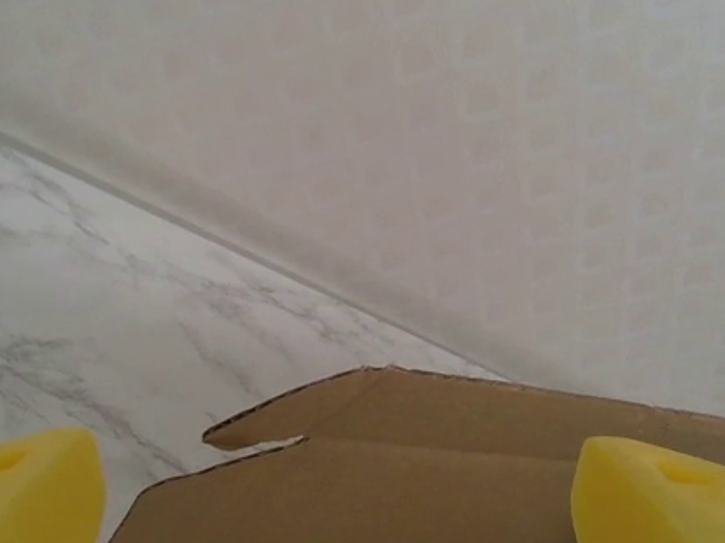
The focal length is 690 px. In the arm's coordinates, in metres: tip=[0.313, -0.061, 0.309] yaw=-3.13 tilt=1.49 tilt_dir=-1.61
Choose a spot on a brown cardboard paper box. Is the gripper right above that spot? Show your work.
Brown cardboard paper box: at (408, 458)
Where the gripper would land: below the picture
Gap right in the picture: about 0.069 m
Gap up in the picture: about 0.080 m
Picture right, in the arm's axes = (cos(yaw), sin(yaw)) = (cos(-3.13), sin(-3.13)) = (-1.000, -0.012)
Picture up, in the arm's axes = (-sin(yaw), cos(yaw)) = (0.012, -1.000)
Move = gap right * picture right + gap up * picture up = 0.069 * (-1.000, -0.012) + 0.080 * (0.012, -1.000) = (-0.068, -0.081) m
Goal = tip + move = (0.313, -0.061) + (-0.068, -0.081) = (0.245, -0.142) m
Distance to move = sqrt((-0.068)^2 + (-0.081)^2) = 0.106 m
Lined up (within 0.02 m)? 0.106 >= 0.02, so no
